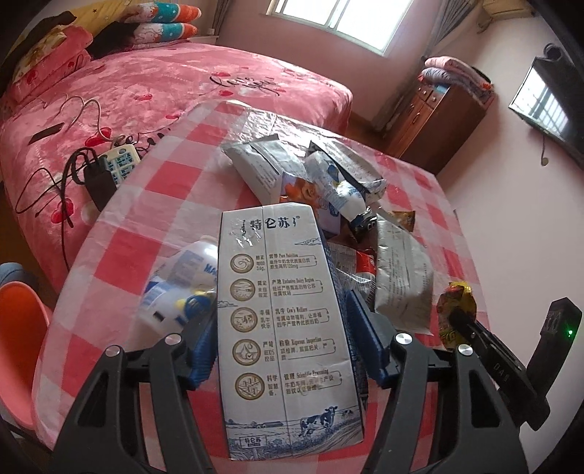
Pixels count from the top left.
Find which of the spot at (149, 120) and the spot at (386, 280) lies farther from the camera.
The spot at (149, 120)
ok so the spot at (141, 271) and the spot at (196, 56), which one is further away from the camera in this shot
The spot at (196, 56)
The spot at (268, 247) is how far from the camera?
11 centimetres
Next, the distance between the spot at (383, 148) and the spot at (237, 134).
199 centimetres
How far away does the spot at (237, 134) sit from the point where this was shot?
32 centimetres
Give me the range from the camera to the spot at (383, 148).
190 centimetres
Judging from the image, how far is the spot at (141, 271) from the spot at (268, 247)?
13 centimetres
